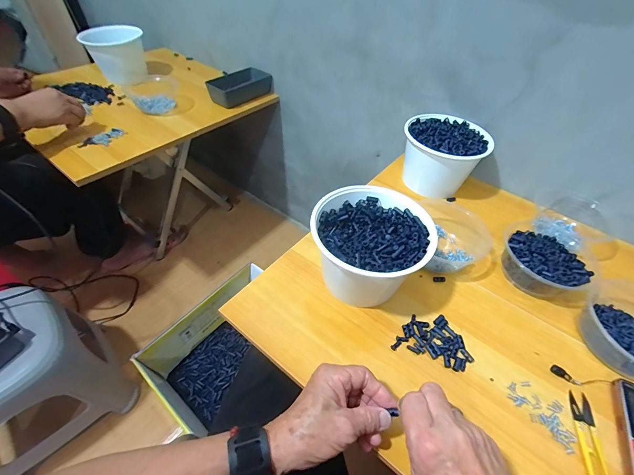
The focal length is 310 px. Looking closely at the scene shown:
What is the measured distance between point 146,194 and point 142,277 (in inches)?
13.26

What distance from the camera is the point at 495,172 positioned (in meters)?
0.68

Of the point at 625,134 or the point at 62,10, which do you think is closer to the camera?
the point at 625,134

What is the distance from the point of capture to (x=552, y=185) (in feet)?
2.04

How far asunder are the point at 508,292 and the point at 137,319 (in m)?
1.03

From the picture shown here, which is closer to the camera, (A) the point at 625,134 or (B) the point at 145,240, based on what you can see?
(A) the point at 625,134

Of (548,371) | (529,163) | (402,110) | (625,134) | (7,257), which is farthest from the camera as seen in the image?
(7,257)

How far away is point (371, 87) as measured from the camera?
29.64 inches

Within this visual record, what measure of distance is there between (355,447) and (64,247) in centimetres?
117.9

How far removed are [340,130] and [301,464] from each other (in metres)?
0.79

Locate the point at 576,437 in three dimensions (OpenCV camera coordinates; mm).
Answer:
(301, 232, 357)

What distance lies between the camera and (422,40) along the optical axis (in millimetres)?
623

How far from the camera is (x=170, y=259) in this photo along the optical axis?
1.18m

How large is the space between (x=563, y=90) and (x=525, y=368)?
0.47m

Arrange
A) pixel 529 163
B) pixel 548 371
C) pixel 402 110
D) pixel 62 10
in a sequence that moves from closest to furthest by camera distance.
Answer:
pixel 548 371 < pixel 529 163 < pixel 402 110 < pixel 62 10

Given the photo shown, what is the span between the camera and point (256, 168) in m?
1.25

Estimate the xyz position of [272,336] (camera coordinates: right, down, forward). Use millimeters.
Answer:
(-61, 136, 421)

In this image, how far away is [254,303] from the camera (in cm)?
45.7

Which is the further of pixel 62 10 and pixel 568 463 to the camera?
pixel 62 10

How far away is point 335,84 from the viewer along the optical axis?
80.1 centimetres

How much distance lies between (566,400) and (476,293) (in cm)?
16.6

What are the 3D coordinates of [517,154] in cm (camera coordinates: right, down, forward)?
(41.4, -17.2, 63.4)

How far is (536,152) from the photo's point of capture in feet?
2.00
